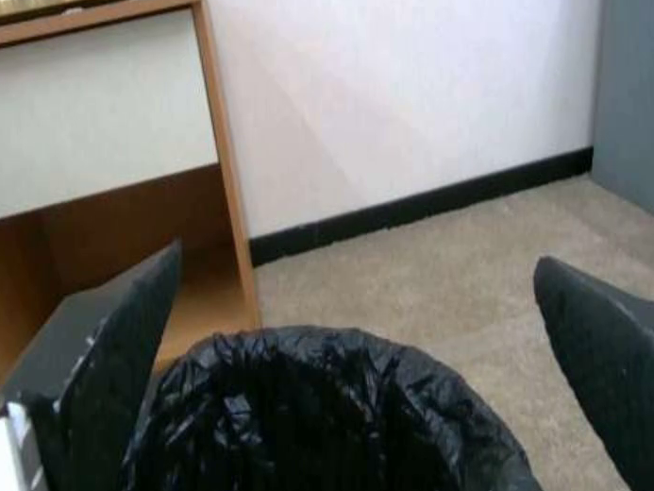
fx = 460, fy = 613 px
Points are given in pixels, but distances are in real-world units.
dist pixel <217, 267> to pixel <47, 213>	326 mm.
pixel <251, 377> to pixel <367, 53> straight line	725 mm.
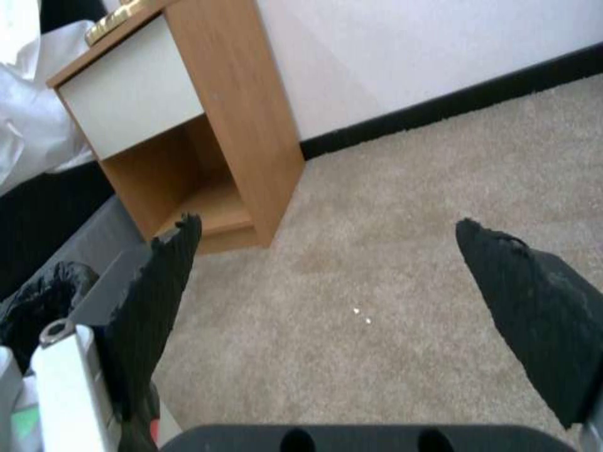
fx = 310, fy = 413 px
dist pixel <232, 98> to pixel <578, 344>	682 mm.
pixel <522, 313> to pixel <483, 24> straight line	761 mm.
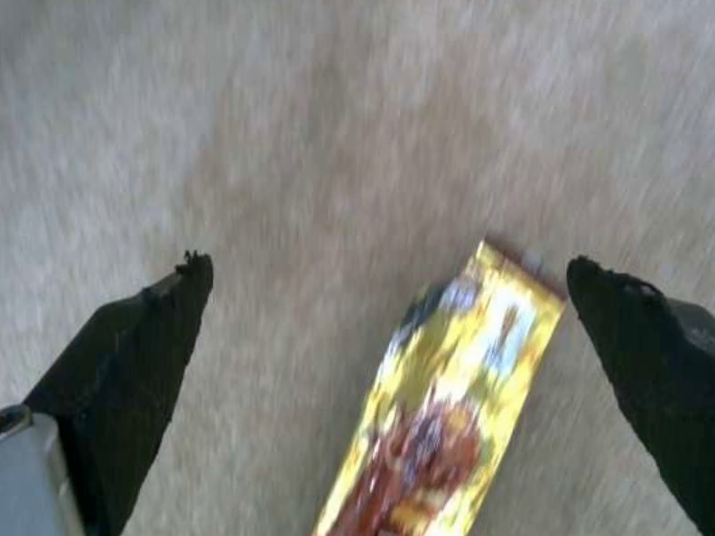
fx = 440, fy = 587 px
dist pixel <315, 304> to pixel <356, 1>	147 mm.
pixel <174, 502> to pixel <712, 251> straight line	296 mm.
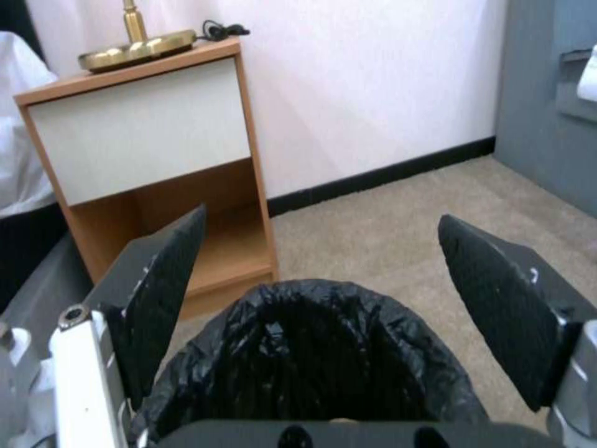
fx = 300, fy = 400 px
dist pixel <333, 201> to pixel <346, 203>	47 mm.
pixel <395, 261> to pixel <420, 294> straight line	107 mm.
